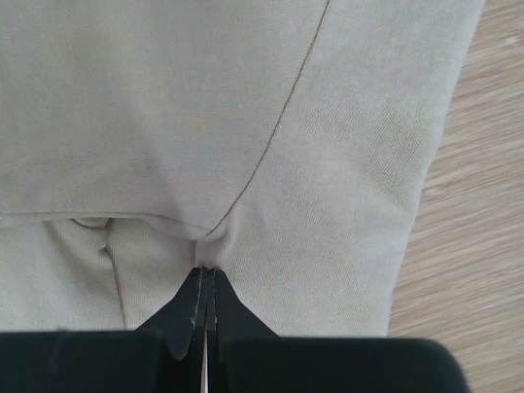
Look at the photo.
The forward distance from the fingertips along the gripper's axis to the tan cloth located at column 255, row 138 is 2.9 cm.
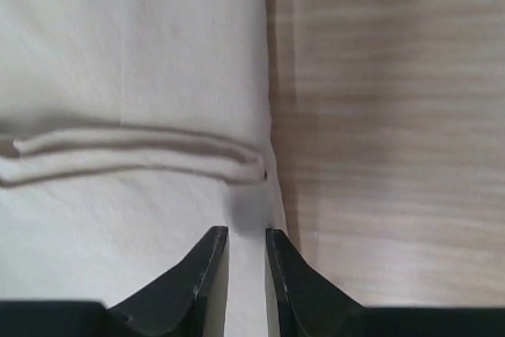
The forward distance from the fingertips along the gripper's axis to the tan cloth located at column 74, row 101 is 4.4 cm.
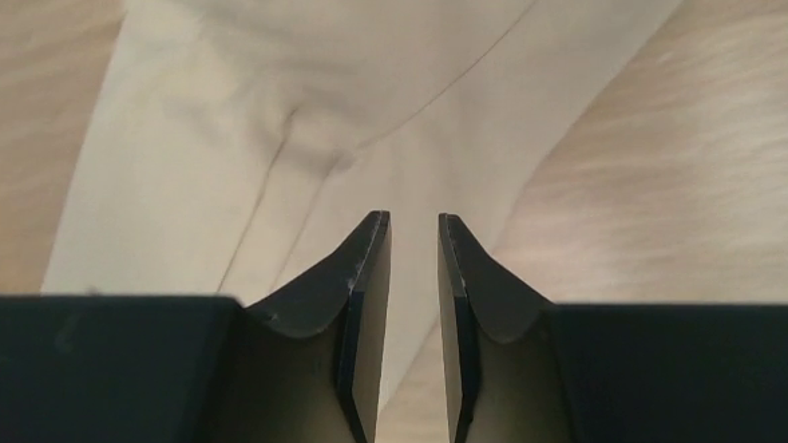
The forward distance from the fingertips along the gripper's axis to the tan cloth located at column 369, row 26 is 12.4 cm.
